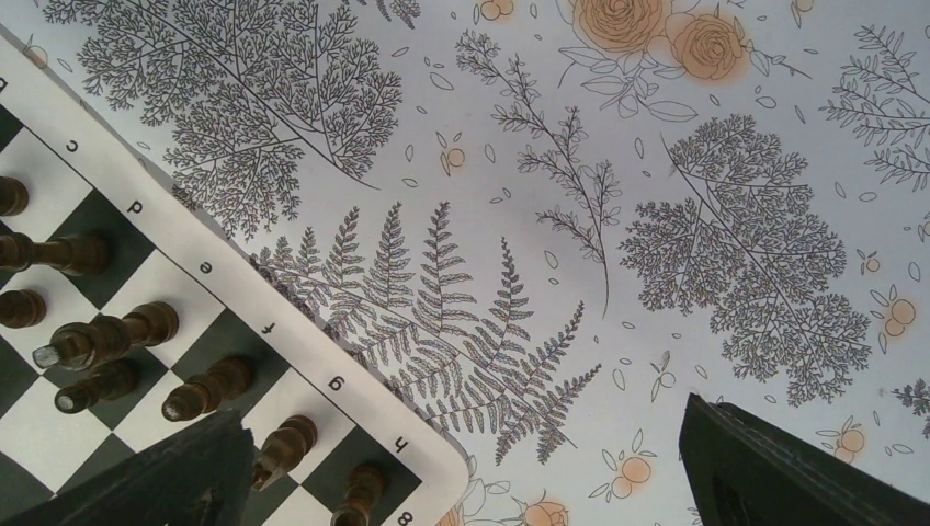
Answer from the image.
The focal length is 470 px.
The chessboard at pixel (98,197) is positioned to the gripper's left.
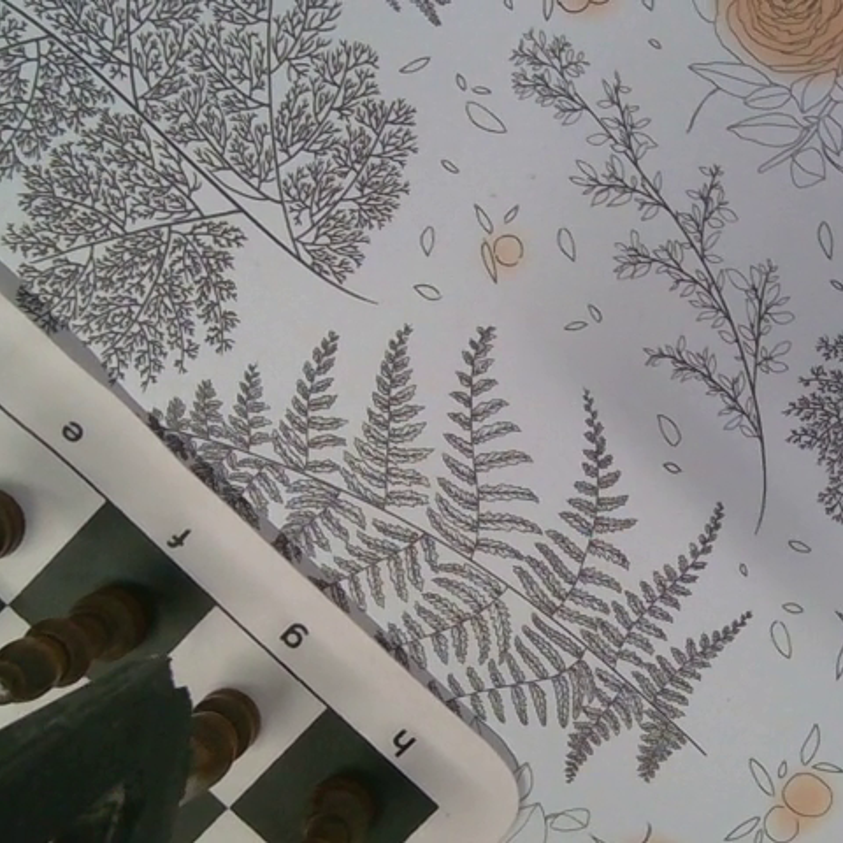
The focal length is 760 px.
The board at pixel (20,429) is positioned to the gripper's left.
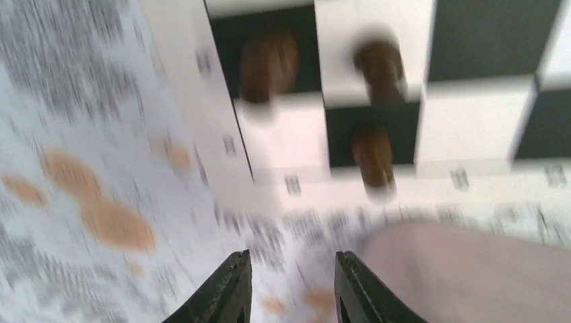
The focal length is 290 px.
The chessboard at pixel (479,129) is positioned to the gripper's right.
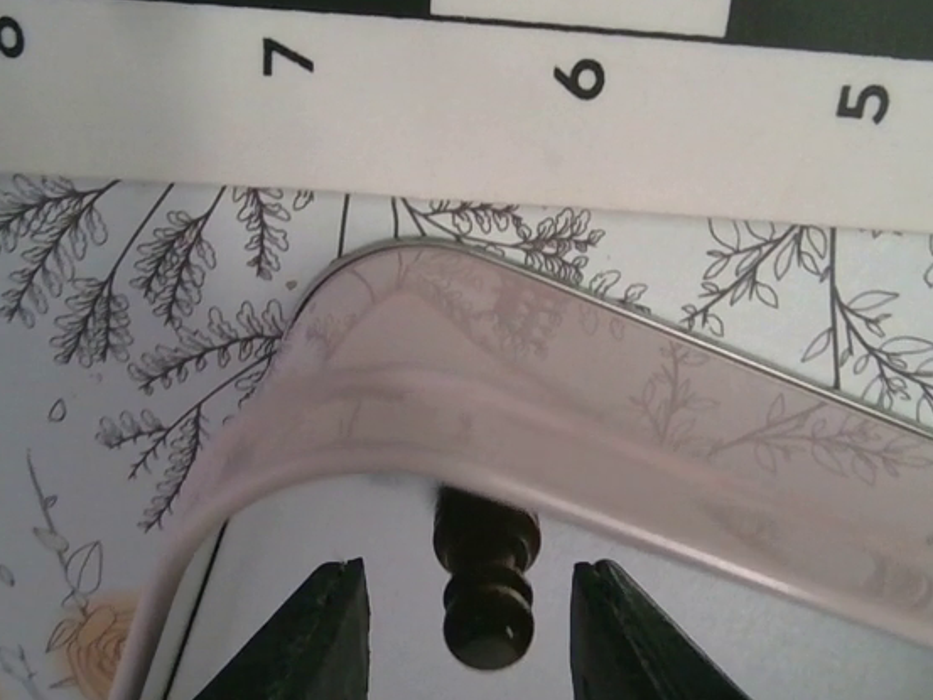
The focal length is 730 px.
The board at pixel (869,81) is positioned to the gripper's right.
